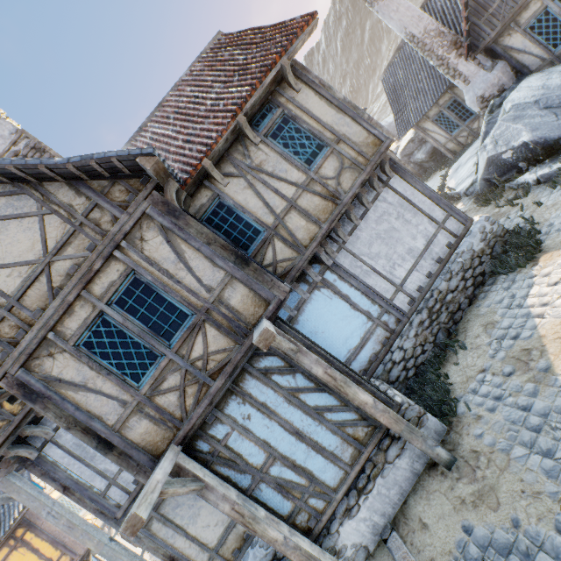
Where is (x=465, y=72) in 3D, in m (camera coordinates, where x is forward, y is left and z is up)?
(10.81, -7.15, 8.02)

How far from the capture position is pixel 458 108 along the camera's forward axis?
13.3m

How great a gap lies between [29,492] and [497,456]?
9.80 m

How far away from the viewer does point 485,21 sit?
966cm

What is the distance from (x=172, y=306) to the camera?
490cm

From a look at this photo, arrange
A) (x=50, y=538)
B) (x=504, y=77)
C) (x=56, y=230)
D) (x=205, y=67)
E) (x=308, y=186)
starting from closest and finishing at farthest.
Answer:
(x=56, y=230), (x=308, y=186), (x=205, y=67), (x=504, y=77), (x=50, y=538)

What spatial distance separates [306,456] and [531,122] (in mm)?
10404

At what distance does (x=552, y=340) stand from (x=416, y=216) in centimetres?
379

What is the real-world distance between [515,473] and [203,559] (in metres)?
7.08

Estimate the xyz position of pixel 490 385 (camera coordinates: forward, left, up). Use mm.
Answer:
(5148, -3853, -1923)

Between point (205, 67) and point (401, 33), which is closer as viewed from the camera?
point (205, 67)

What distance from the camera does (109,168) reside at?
4727mm

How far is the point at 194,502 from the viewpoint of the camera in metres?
6.85

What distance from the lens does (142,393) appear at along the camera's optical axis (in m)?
4.76

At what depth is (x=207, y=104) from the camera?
691cm

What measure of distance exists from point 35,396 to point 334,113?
8105mm

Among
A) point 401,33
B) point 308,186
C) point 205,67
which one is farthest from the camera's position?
point 401,33

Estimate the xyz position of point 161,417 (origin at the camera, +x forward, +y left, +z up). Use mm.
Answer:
(4789, 2028, -2342)

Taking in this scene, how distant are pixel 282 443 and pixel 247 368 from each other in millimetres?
1509

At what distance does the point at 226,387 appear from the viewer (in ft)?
16.5

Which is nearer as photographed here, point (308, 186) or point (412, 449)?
point (412, 449)

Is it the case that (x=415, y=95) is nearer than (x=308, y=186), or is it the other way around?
(x=308, y=186)

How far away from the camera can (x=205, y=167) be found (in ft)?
19.2
